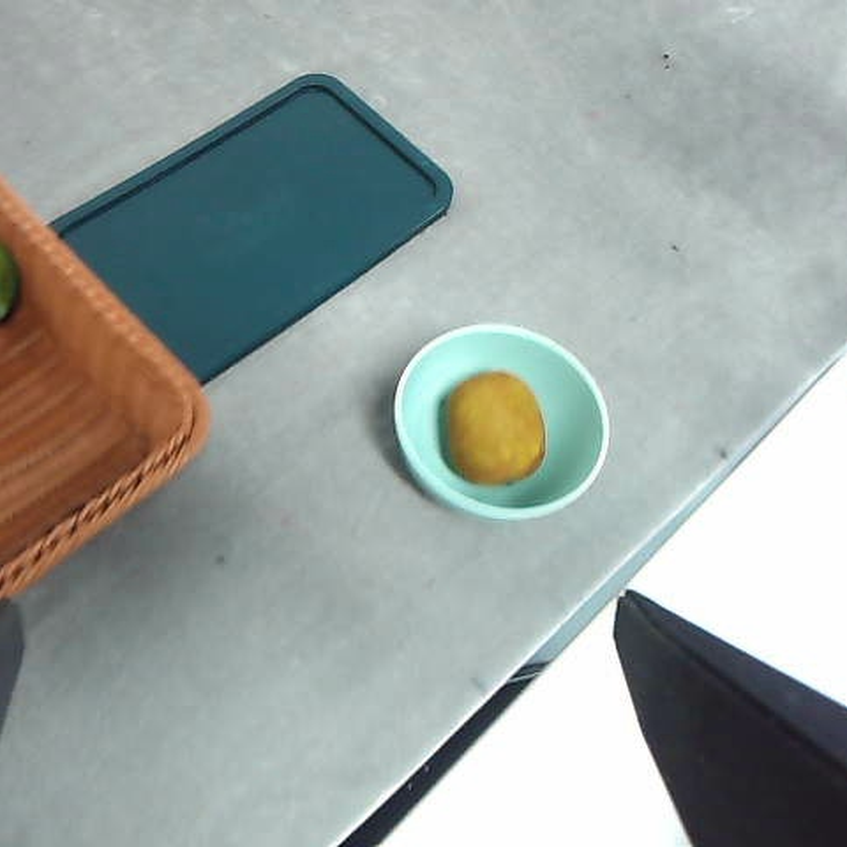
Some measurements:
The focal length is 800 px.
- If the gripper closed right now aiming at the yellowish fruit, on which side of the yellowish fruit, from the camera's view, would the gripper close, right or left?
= left
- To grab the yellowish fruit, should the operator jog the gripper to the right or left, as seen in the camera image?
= right
